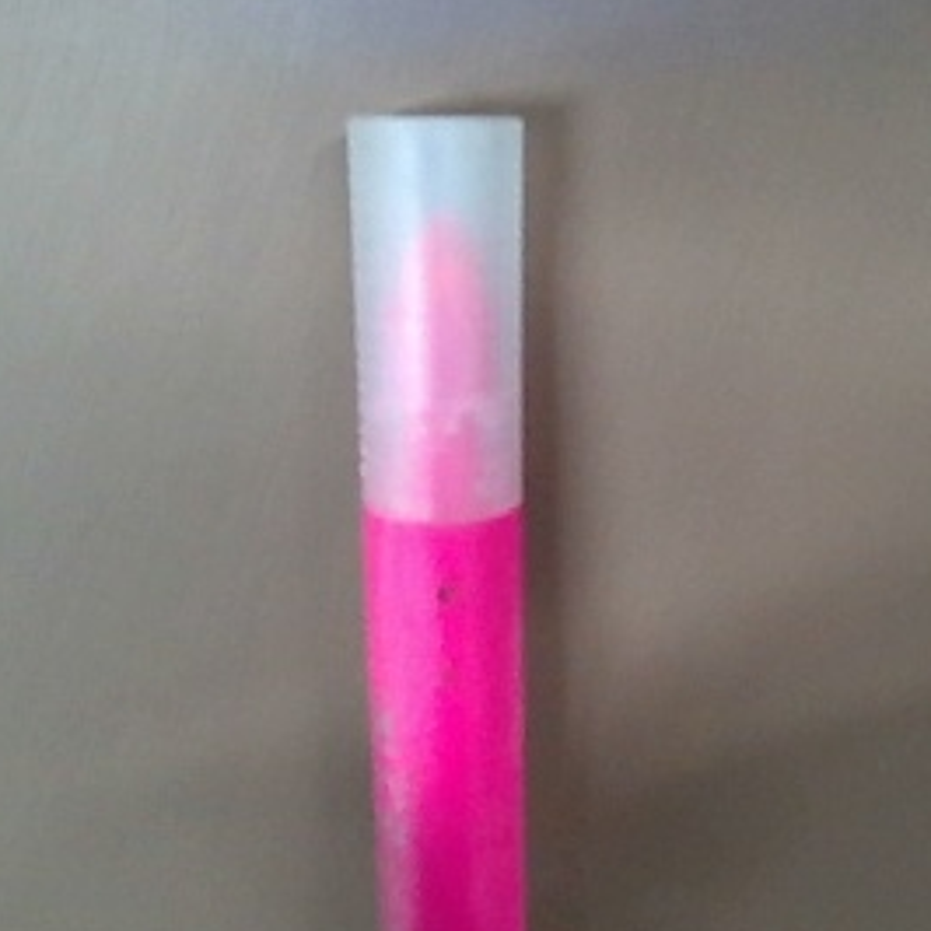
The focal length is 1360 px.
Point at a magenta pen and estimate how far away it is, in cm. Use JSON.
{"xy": [428, 176], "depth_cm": 11.4}
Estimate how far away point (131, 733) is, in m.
0.158
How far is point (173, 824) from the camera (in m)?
0.163
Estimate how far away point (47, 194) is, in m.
0.134
